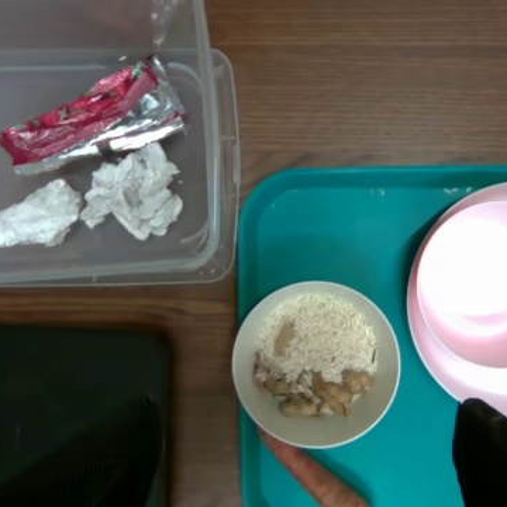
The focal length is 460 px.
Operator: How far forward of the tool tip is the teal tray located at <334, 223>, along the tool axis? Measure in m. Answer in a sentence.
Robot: For the fingertips to be even with the teal tray located at <334, 223>, the arm must advance 0.275 m.
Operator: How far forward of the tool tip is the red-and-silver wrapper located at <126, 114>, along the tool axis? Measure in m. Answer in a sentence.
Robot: For the fingertips to be even with the red-and-silver wrapper located at <126, 114>, the arm must advance 0.276 m.
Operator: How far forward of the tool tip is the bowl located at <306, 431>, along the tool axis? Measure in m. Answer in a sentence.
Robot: For the fingertips to be even with the bowl located at <306, 431>, the arm must advance 0.176 m.
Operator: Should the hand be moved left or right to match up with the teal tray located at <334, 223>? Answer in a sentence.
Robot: To line up with the teal tray located at <334, 223>, the gripper must shift right.
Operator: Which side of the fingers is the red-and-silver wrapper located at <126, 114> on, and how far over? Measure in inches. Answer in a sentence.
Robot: Relative to the jaws, the side-to-side position of the red-and-silver wrapper located at <126, 114> is 5.3 in to the left.
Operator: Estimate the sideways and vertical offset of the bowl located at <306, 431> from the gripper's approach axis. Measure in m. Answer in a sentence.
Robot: It's 0.002 m to the left and 0.194 m down in the gripper's frame.
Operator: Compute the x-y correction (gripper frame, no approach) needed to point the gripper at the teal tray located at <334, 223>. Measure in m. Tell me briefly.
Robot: You'd move 0.020 m to the right and 0.069 m down.
